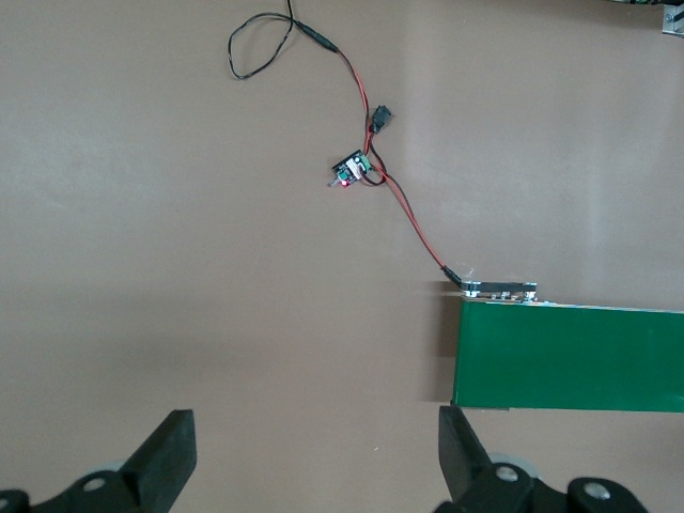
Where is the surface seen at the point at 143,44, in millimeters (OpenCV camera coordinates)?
(-281, -303, 572)

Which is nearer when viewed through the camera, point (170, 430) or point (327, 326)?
point (170, 430)

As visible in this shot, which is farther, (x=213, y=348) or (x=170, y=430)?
(x=213, y=348)

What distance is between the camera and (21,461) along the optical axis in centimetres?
60.5

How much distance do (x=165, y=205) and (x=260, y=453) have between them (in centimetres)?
39.9

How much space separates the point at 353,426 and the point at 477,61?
22.97 inches

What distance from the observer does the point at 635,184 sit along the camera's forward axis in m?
0.642

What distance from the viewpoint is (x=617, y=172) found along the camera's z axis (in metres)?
0.638

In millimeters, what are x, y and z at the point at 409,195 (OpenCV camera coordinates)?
(96, -99, 618)

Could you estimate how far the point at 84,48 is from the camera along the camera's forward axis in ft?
1.860

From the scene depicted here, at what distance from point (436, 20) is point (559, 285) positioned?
44.2cm

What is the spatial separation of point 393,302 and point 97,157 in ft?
1.559

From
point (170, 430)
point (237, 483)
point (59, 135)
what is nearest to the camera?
point (170, 430)

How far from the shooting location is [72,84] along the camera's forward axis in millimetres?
570

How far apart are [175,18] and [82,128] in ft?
0.662

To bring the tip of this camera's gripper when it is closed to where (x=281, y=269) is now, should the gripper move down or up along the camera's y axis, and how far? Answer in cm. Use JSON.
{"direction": "up", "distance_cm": 4.9}

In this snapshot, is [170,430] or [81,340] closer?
[170,430]

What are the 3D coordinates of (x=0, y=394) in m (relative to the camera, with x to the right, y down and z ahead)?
(-0.499, 0.194, 0.595)

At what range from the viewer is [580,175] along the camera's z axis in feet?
2.082

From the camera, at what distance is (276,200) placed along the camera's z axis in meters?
0.605

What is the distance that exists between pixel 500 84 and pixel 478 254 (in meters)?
0.256

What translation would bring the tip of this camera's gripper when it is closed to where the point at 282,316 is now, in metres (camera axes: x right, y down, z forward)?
(-0.083, 0.021, 0.455)

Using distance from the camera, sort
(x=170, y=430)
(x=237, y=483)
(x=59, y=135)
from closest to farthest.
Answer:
(x=170, y=430), (x=59, y=135), (x=237, y=483)

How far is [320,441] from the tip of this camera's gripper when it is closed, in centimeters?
52.2

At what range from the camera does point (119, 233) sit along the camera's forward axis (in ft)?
1.941

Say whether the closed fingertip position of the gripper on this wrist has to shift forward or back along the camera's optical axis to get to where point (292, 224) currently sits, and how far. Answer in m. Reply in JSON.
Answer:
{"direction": "forward", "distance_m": 0.445}

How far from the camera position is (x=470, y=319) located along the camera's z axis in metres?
0.570
